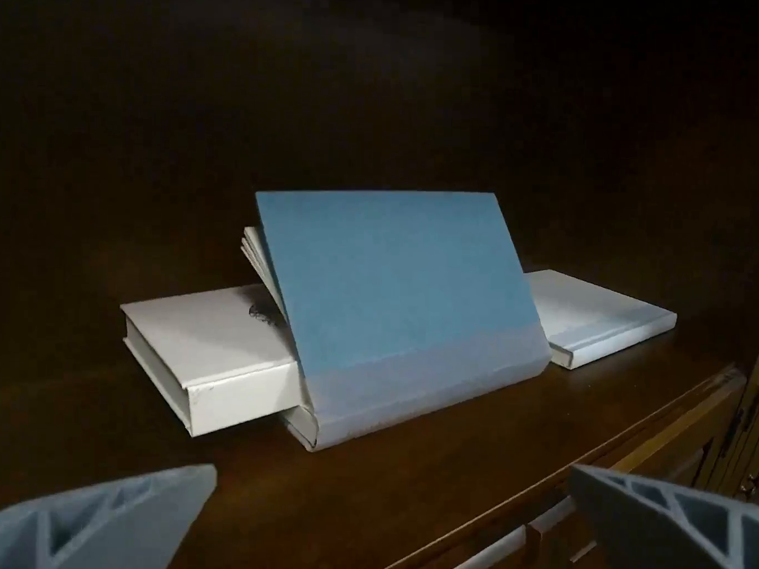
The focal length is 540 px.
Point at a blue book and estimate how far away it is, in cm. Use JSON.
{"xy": [402, 293], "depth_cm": 39.8}
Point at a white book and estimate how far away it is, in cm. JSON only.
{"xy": [589, 323], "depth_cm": 56.9}
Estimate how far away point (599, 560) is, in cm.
43.5
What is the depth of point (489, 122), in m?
0.597
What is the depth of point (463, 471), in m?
0.346
